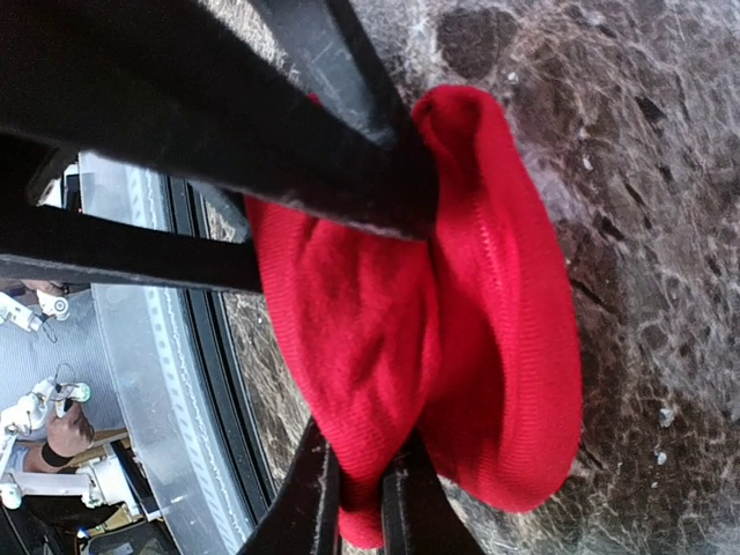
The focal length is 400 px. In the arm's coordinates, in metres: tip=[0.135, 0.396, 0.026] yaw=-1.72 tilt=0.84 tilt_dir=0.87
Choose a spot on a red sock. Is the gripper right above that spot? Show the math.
Red sock: at (445, 335)
Spot straight below the gripper: (409, 394)
Error right in the picture ≈ 0.017 m
Error up in the picture ≈ 0.022 m
Picture right, in the arm's axes = (cos(yaw), sin(yaw)) = (cos(-1.72), sin(-1.72)) = (-0.149, -0.989)
Picture up, in the arm's axes = (-sin(yaw), cos(yaw)) = (0.989, -0.149)
Move = error right × picture right + error up × picture up = 0.017 × (-0.149, -0.989) + 0.022 × (0.989, -0.149) = (0.019, -0.020) m
New position = tip + move = (0.135, 0.396) + (0.019, -0.020) = (0.154, 0.376) m
Length of the move = √(0.019² + (-0.020)²) = 0.028 m
Lined up (within 0.02 m)? 0.028 ≥ 0.02, so no
